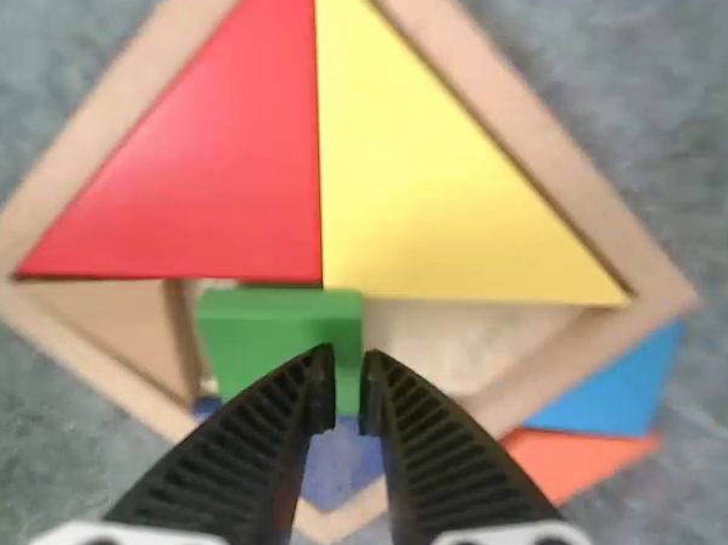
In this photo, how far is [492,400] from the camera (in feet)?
0.462

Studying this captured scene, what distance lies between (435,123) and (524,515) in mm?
73

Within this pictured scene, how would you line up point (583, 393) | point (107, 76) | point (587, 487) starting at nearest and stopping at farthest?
point (107, 76), point (583, 393), point (587, 487)

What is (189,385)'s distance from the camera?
0.144 metres

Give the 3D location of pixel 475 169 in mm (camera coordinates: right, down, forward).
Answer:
(23, -21, 113)

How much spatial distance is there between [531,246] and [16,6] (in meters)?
0.118

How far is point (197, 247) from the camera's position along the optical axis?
0.121m

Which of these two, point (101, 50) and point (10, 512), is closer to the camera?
point (101, 50)

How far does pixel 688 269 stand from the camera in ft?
0.422

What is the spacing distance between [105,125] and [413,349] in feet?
0.281

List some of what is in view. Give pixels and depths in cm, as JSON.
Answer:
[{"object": "red triangle", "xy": [211, 179], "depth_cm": 11.5}, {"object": "yellow triangle", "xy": [431, 203], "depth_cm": 11.6}, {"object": "green square", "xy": [272, 338], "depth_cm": 12.2}]

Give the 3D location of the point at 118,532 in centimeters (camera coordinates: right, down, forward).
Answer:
(-3.3, 3.4, 7.4)

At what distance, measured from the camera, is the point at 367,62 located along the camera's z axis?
0.349 feet

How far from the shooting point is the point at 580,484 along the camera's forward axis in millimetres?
147

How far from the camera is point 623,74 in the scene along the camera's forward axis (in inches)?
4.46

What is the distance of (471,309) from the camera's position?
13.3 centimetres

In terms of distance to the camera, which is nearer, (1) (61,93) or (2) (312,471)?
(1) (61,93)

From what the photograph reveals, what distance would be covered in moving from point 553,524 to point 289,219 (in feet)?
0.251
